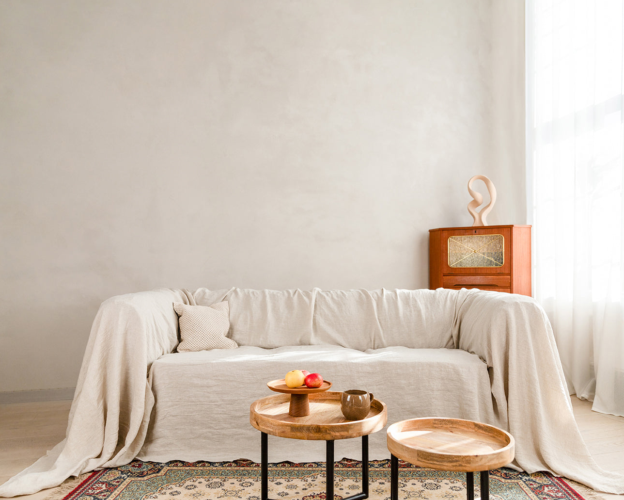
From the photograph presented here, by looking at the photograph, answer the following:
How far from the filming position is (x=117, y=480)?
6.58 feet

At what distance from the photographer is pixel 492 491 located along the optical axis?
6.10 ft

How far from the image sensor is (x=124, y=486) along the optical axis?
77.2 inches

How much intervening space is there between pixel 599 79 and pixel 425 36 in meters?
1.44

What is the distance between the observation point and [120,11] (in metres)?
3.50

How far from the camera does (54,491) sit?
6.29ft

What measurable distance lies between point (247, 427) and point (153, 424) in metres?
0.46

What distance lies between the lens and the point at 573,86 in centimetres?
332

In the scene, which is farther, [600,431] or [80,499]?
[600,431]

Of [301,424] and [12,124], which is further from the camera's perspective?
[12,124]

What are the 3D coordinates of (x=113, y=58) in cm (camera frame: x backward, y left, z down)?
(-349, 147, -142)

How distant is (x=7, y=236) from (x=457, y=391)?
10.3 feet

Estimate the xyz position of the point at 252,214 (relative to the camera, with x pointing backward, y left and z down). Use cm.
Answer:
(-363, 46, -28)

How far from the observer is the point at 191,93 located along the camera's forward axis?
358cm

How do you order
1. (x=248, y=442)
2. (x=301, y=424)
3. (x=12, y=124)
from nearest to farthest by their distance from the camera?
(x=301, y=424) → (x=248, y=442) → (x=12, y=124)

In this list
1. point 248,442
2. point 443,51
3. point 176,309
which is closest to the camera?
point 248,442

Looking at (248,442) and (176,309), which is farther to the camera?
(176,309)

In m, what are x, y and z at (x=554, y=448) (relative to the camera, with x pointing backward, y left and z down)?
(-2.04, -1.05, 0.86)

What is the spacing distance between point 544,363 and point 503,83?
107 inches

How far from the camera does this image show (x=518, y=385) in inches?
84.2

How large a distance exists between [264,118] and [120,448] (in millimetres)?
2496

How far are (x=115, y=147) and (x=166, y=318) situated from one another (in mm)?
1547

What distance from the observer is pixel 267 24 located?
12.2 ft
